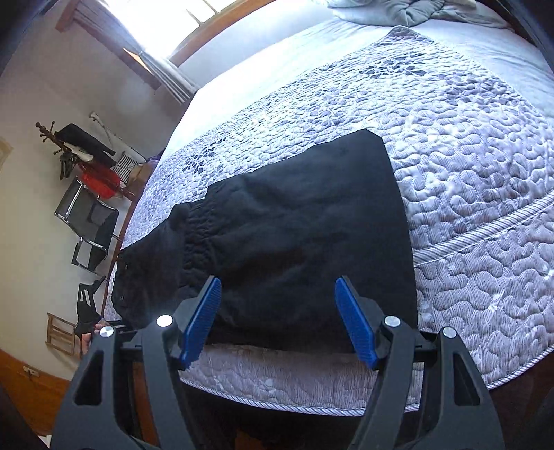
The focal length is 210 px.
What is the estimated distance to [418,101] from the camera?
0.831 ft

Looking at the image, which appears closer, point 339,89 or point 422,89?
point 422,89

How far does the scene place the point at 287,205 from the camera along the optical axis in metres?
0.230

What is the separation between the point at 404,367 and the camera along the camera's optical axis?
0.158ft

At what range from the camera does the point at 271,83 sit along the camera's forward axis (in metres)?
0.673

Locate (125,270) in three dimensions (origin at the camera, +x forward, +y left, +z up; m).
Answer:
(0.433, 0.392, -0.110)

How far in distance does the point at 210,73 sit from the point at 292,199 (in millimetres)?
2268

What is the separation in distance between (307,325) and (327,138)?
293 millimetres

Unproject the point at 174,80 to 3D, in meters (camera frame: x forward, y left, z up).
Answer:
(1.594, 1.068, 1.511)

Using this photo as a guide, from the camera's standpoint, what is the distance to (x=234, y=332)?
0.701ft

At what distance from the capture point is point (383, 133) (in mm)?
268

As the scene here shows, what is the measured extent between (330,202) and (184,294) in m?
0.247

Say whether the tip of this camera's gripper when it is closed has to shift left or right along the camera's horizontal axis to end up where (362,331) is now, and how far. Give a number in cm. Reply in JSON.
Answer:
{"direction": "right", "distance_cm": 3.4}

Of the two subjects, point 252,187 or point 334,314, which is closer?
point 334,314

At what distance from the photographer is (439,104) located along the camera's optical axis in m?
0.225

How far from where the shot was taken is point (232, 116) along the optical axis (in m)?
0.686

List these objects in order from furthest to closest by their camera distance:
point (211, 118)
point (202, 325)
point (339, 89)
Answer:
point (211, 118) → point (339, 89) → point (202, 325)

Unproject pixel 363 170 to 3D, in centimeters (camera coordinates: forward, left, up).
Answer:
(20.6, -9.0, 6.0)

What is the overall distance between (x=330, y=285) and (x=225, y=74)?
161.4 centimetres

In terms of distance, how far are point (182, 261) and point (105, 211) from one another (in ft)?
6.601

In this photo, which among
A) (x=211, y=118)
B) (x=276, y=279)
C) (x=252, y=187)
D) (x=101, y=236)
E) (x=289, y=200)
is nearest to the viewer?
(x=276, y=279)

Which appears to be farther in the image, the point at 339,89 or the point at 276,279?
the point at 339,89

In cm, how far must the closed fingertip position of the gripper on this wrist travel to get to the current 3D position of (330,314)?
6.6

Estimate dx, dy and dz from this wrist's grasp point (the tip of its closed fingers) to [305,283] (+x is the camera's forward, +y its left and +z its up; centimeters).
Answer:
(5.4, -2.3, -1.4)

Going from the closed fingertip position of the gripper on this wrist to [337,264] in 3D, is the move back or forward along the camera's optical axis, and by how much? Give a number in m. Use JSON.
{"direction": "forward", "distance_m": 0.048}

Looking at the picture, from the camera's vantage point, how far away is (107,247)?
1.449m

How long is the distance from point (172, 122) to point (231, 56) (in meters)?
1.157
